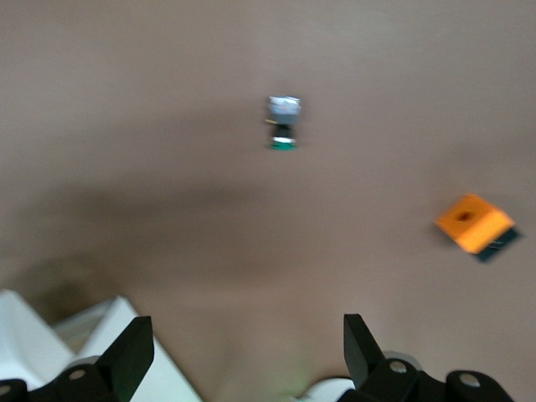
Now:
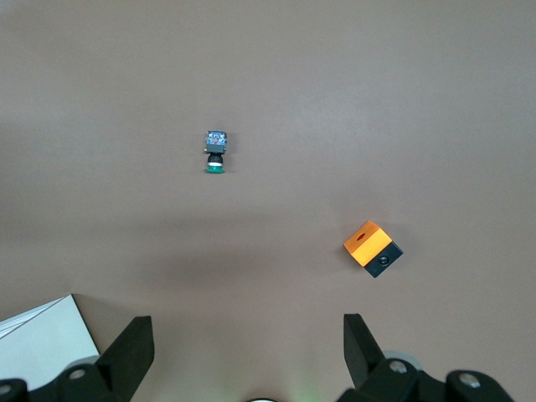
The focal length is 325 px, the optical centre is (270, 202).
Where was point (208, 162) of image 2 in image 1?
[276, 137]
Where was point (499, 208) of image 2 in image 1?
out of view
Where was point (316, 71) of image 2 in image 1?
[419, 0]
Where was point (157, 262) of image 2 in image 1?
[217, 254]
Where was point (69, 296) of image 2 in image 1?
[118, 297]
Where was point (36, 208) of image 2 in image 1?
[65, 204]
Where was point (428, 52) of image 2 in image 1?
out of view
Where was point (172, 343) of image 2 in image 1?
[239, 332]
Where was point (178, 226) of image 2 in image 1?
[239, 214]
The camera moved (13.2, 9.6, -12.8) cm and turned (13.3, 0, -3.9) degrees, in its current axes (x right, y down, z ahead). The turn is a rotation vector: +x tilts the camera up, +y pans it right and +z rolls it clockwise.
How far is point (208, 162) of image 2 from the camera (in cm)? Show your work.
Same point in image 1: (276, 137)
Lens distortion: small
Without the rotation = (276, 137) rotated by (-13.3, 0, 3.9) degrees = (278, 214)
Disparity in x = 278 - 208 = 70 px
Pixels from centre = 278 - 270 = 8 px
Depth = (focal length · move right - pixels from centre · move ahead) / disparity = (325 · 13.2 - 8 · (-12.8)) / 70 = (4290 - (-102.4)) / 70 = 4392.4 / 70 = 62.7 cm
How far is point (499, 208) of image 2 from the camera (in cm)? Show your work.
Same point in image 1: out of view, so can't triangulate
Depth ≈ 64.4 cm
